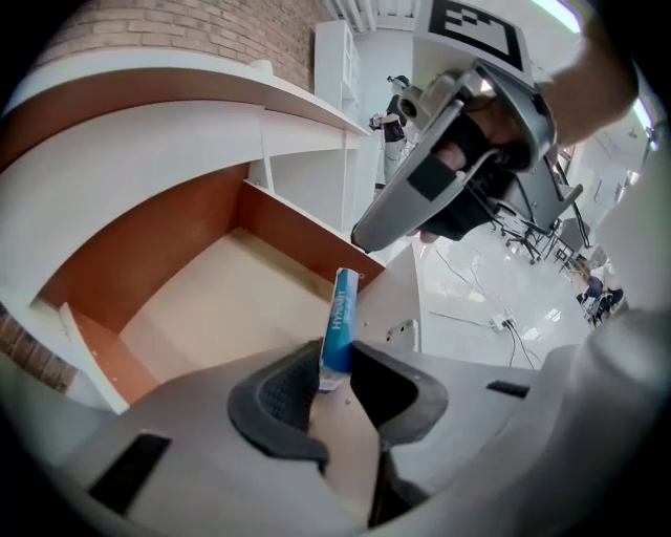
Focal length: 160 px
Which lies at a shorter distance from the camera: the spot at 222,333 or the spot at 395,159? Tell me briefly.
It's the spot at 222,333.
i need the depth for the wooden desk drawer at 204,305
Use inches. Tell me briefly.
The depth is 7.0 inches.
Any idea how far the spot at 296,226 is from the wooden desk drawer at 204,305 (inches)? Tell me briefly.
My estimate is 7.1 inches.
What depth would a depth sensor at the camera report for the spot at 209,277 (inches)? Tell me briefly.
It's roughly 7.9 inches from the lens.
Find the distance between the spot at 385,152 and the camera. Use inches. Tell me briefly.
I'd say 61.1 inches.
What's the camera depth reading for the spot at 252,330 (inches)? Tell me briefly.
Roughly 7.5 inches.
